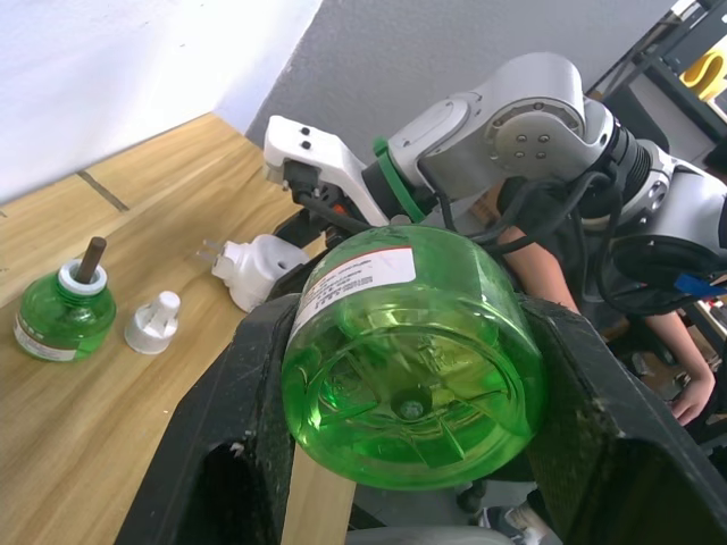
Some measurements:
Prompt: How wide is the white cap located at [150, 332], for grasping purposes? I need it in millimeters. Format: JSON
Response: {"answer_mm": 26}

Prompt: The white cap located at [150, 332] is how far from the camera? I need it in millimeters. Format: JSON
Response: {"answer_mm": 264}

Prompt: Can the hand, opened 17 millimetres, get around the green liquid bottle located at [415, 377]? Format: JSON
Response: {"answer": false}

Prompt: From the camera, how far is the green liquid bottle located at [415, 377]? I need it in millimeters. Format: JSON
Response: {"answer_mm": 70}

